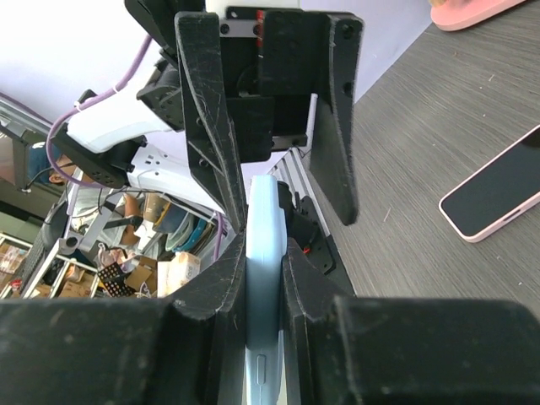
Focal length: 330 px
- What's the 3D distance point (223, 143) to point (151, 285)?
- 136.3 inches
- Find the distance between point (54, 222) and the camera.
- 24.3 inches
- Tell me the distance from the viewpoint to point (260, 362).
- 4.4 inches
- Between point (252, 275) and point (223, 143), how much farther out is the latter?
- 2.8 inches
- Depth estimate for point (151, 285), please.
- 130.4 inches
